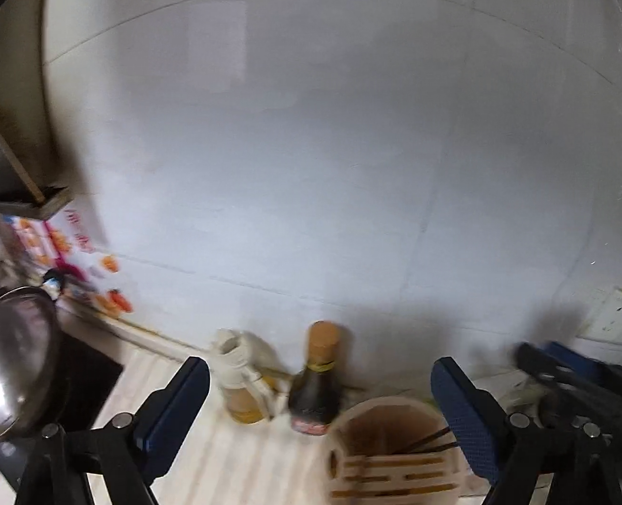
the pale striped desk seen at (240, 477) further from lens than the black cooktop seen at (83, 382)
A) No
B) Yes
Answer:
A
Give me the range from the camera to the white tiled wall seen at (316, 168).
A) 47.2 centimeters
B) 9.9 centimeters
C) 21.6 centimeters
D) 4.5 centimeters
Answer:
C
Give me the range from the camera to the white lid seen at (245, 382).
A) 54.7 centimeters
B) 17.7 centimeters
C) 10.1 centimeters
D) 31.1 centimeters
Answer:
D
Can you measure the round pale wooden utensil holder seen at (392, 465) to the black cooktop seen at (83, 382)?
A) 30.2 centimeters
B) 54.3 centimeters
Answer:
B
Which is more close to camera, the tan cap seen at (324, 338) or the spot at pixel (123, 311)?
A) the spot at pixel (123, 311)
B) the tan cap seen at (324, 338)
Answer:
B
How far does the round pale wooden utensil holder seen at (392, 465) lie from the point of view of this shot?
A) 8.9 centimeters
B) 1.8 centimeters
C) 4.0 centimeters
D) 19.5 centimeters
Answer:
D
